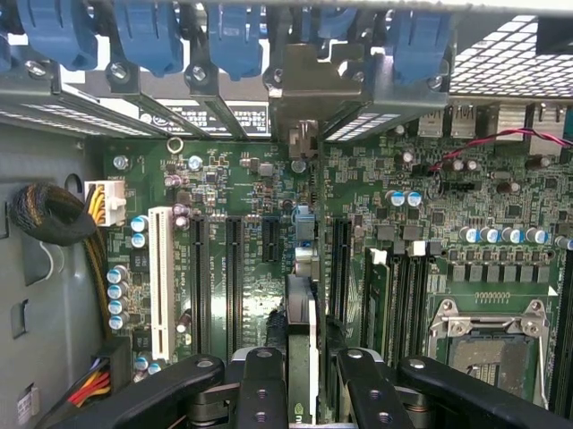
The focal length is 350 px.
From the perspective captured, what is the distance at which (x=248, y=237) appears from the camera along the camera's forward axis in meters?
0.205

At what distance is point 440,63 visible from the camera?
87 mm

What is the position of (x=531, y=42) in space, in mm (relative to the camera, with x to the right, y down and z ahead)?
(69, -50, 98)

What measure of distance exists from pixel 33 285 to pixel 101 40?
0.120 metres

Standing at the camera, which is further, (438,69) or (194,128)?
(194,128)

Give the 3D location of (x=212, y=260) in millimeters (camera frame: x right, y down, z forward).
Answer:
(-43, 24, 206)

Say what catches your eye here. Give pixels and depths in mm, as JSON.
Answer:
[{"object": "blue clips", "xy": [235, 35], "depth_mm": 76}, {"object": "processor socket", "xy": [489, 344], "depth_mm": 216}, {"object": "gpu", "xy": [302, 321], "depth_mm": 132}]

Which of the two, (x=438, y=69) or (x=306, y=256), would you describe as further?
(x=306, y=256)

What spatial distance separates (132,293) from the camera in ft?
0.674

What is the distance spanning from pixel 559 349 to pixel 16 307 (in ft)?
0.975

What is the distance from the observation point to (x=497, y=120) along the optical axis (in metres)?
0.175

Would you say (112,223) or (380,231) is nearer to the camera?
(112,223)

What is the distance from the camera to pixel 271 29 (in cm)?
8.5

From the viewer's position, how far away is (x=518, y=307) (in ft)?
0.704

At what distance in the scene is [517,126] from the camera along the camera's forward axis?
17.5cm

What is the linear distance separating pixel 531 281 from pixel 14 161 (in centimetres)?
27.5

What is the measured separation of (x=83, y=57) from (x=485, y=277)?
0.732ft

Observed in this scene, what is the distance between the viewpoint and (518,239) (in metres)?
0.206
